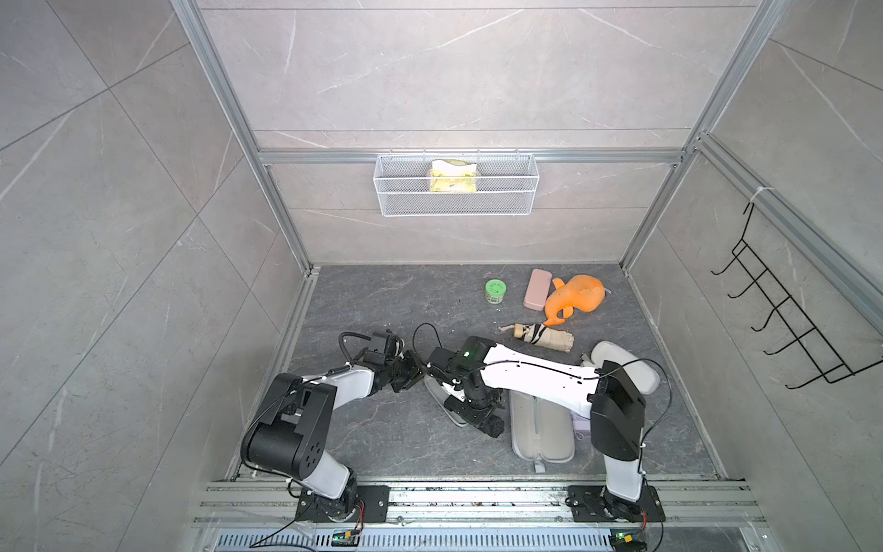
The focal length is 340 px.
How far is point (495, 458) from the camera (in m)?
0.817
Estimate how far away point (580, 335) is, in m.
1.046
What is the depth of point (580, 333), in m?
1.052
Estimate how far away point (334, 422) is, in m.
0.876
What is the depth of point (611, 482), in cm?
62.6
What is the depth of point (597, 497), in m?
0.757
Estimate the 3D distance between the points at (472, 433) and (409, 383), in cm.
20.6
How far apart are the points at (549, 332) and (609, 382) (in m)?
0.482
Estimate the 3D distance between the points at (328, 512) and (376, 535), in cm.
11.9
